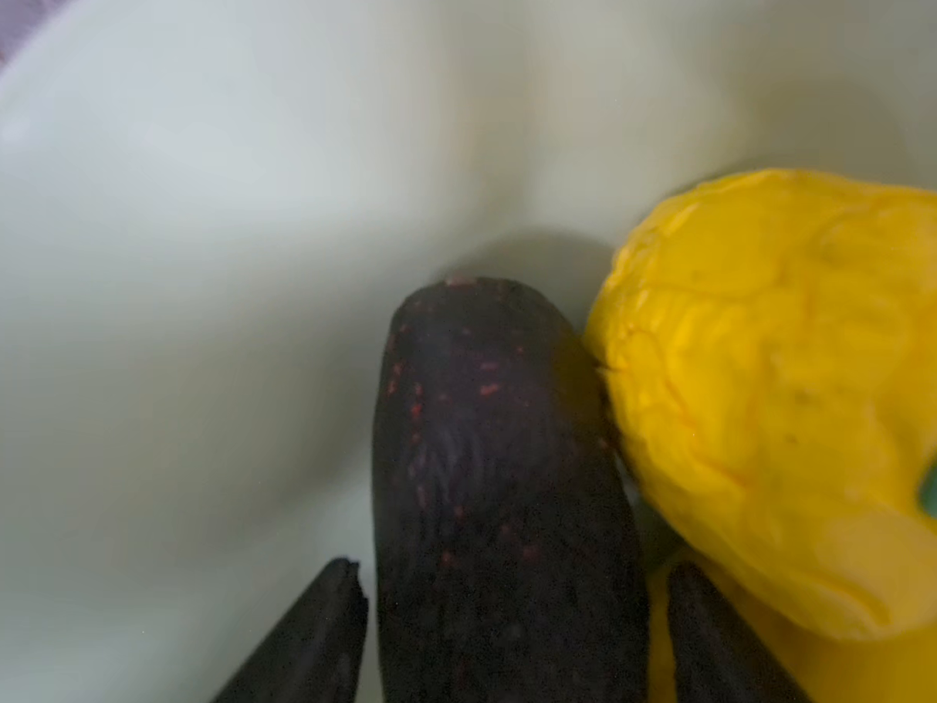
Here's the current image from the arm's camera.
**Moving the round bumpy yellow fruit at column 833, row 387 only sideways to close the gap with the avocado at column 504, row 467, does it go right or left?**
Left

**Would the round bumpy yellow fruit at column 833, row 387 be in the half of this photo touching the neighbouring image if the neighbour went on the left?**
No

